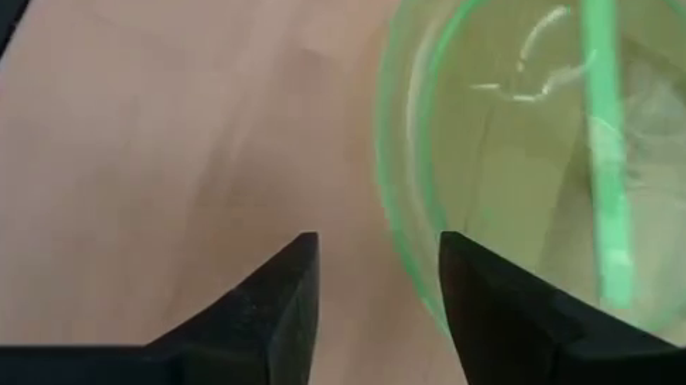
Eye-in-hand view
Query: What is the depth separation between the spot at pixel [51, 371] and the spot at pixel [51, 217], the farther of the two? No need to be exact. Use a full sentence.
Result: Along the optical axis, the spot at pixel [51, 217] lies beyond the spot at pixel [51, 371] by 7 centimetres.
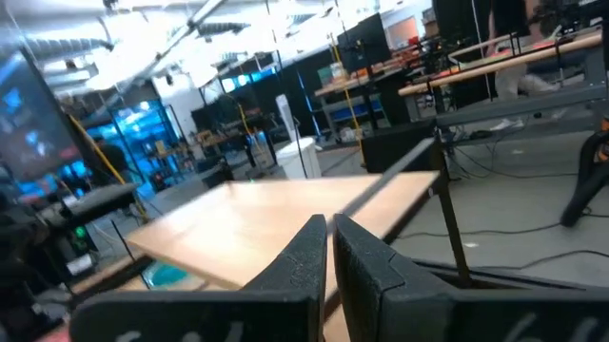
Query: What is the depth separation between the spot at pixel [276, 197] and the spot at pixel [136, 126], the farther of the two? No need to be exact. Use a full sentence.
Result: Along the optical axis, the spot at pixel [136, 126] lies beyond the spot at pixel [276, 197] by 392 centimetres.
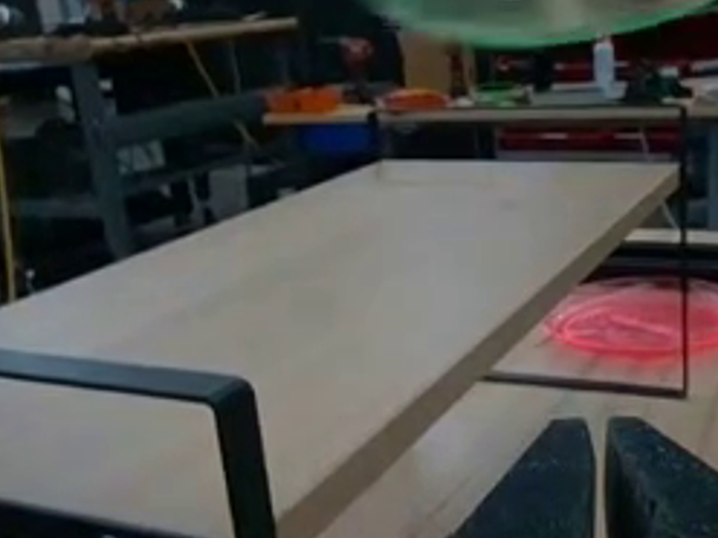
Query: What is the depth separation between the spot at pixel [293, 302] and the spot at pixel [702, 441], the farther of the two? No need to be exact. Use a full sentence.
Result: Along the optical axis, the spot at pixel [702, 441] lies beyond the spot at pixel [293, 302] by 14 centimetres.
